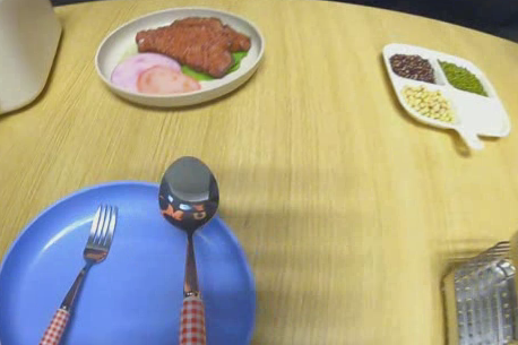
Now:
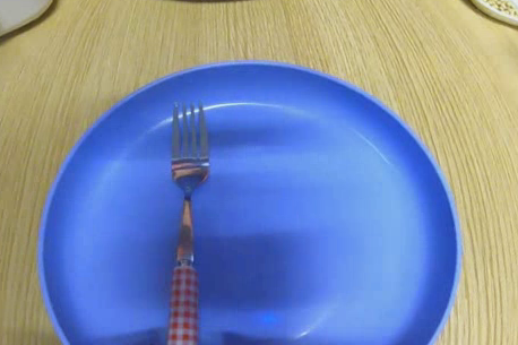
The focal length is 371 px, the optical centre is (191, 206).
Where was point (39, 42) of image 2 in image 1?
[26, 127]
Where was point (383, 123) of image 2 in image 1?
[225, 239]
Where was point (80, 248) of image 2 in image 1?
[18, 293]
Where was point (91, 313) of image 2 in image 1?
[15, 333]
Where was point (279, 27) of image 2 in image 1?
[198, 141]
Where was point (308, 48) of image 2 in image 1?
[212, 162]
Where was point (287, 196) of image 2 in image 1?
[150, 281]
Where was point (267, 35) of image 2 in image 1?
[185, 148]
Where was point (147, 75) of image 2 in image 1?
[90, 174]
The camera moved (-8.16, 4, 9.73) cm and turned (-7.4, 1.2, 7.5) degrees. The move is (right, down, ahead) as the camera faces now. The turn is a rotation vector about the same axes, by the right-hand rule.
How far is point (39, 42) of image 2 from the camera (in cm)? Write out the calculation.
In image 1: (26, 127)
Lens distortion: too large to triangulate
Depth: about 28.3 cm
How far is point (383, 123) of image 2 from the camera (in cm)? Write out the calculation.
In image 1: (225, 239)
Lens distortion: too large to triangulate
Depth: about 17.4 cm
